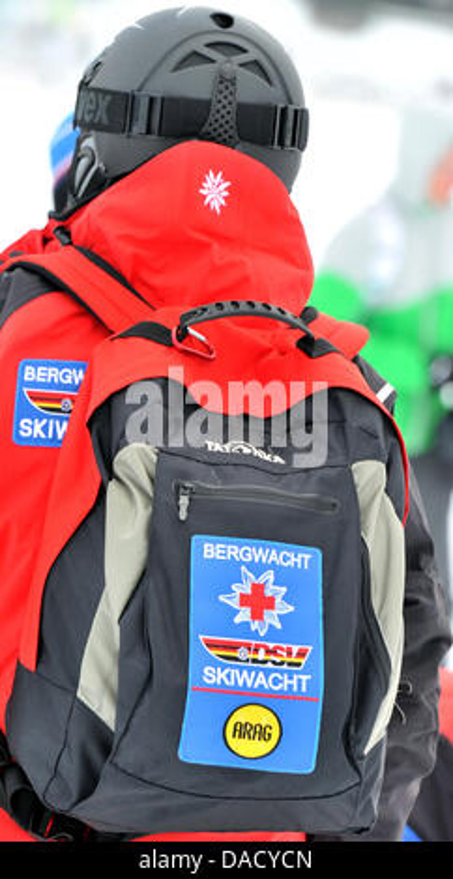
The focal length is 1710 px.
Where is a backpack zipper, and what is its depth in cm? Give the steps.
Location: (251, 496)
Opposite edges: (178, 492), (337, 502)
Apparent span = √((337 − 178)² + (502 − 492)²) = 159 px
Physical span ≈ 14.3 cm
Distance = focal length × physical span ÷ apparent span = 1710 × 14.3 ÷ 159 = 153.8 cm
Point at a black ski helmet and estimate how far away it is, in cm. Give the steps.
Location: (186, 98)
Opposite edges: (75, 118), (298, 75)
Apparent span = √((298 − 75)² + (118 − 75)²) = 227 px
Physical span ≈ 23.5 cm
Distance = focal length × physical span ÷ apparent span = 1710 × 23.5 ÷ 227 = 177.0 cm
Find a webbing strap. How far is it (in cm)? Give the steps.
Location: (186, 116)
Opposite edges: (75, 107), (307, 128)
Apparent span = √((307 − 75)² + (128 − 107)²) = 233 px
Physical span ≈ 24.1 cm
Distance = focal length × physical span ÷ apparent span = 1710 × 24.1 ÷ 233 = 176.9 cm
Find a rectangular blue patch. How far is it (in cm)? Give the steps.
Location: (253, 655)
Opposite edges: (253, 767), (255, 541)
Apparent span = √((255 − 253)² + (767 − 541)²) = 226 px
Physical span ≈ 20.2 cm
Distance = focal length × physical span ÷ apparent span = 1710 × 20.2 ÷ 226 = 152.8 cm
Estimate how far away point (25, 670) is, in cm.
160.7
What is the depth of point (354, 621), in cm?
155.6
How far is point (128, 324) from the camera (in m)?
1.654
